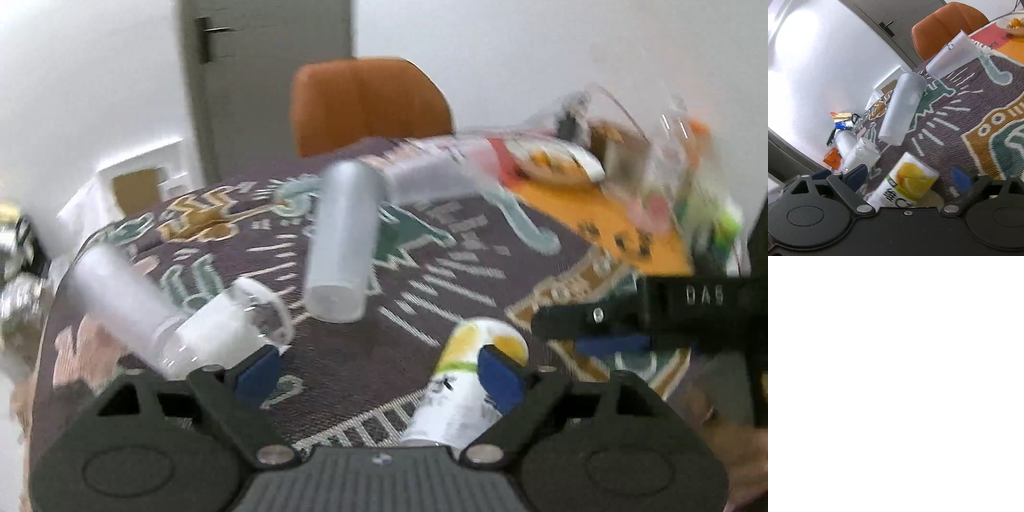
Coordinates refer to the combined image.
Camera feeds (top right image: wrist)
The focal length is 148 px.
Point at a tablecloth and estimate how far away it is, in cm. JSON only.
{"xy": [973, 122], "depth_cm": 22.3}
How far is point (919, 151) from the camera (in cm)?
27.7
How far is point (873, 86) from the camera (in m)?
1.785
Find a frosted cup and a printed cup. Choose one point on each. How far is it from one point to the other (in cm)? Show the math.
Frosted cup: pixel (902, 109), depth ≈ 32.8 cm
Printed cup: pixel (910, 184), depth ≈ 17.7 cm
Offset in the image plane ≈ 11.8 cm
Depth offset = 32.8 - 17.7 = 15.1 cm
Distance = √(offset in the image plane² + depth offset²) = √(11.8² + 15.1²) = 19.2 cm
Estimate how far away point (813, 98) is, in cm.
177.6
